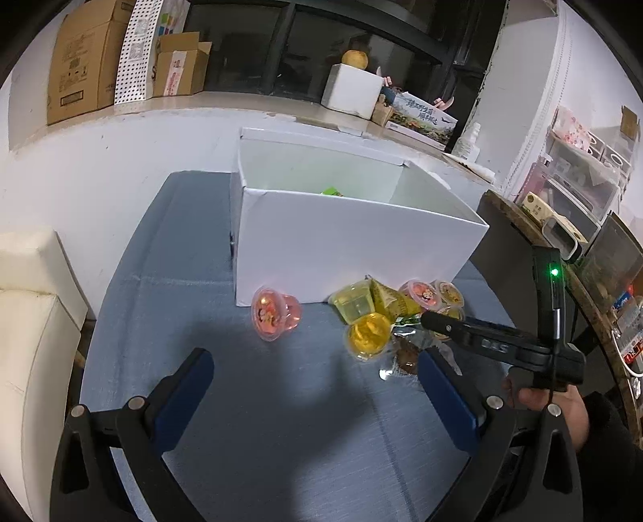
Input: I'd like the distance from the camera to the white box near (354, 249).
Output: The depth is 208 millimeters.
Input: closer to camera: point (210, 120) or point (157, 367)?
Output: Pretty sure it's point (157, 367).
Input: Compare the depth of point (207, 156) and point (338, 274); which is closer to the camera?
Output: The closer one is point (338, 274).
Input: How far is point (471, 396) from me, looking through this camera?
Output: Looks like 67 millimeters.
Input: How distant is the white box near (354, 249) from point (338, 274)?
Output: I'd say 30 millimeters.
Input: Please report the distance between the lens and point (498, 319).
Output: It's 321 millimeters away.
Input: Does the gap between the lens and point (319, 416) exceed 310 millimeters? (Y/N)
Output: N
